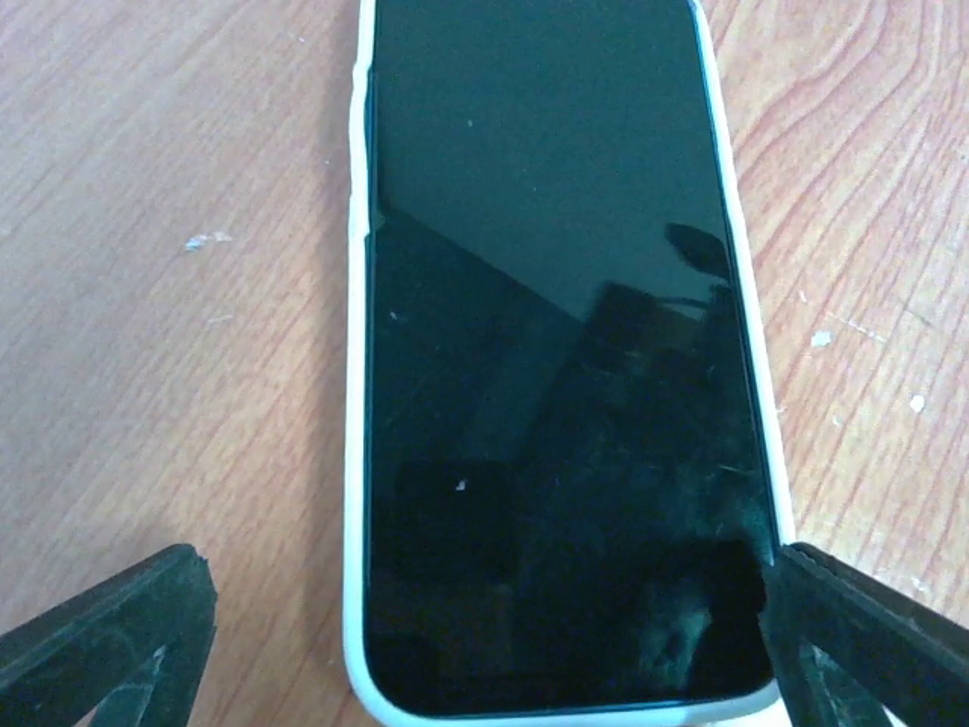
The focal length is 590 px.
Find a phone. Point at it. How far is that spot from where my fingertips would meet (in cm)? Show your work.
Where the fingertips would meet: at (487, 582), depth ≈ 9.5 cm
Phone: at (567, 506), depth ≈ 9.9 cm
Ahead = object depth − fingertip depth = 9.9 − 9.5 = 0.4 cm
Right of the fingertips ≈ 1.3 cm
Down from the fingertips ≈ -1.1 cm
Distance = √(ahead² + right² + down²) = √(0.4² + 1.3² + (-1.1)²) = 1.7 cm
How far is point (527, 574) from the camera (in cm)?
9.5
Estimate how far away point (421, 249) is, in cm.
10.9
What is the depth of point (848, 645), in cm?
7.3
